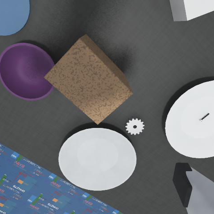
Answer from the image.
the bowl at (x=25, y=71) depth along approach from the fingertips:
0.221 m
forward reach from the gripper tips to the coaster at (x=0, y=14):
0.220 m
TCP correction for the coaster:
0.140 m to the left, 0.080 m up
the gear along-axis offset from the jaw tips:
0.220 m
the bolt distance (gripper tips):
0.301 m
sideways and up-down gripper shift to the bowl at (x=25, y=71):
0.117 m to the left, 0.000 m up
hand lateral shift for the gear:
0.057 m to the right
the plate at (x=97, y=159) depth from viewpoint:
0.371 m
